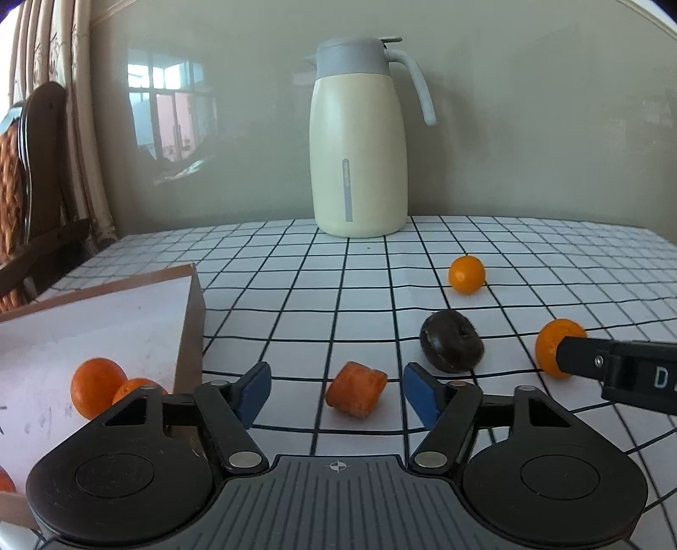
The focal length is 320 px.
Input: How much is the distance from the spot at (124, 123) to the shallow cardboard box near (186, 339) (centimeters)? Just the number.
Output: 60.0
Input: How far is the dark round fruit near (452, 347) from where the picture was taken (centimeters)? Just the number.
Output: 17.7
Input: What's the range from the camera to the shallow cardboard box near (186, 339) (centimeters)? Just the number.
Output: 17.5
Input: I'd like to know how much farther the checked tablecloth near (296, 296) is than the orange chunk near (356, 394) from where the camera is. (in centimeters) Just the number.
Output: 13.5
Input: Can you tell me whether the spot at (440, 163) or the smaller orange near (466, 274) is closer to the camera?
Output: smaller orange near (466, 274)
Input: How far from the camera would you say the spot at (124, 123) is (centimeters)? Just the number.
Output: 47.6
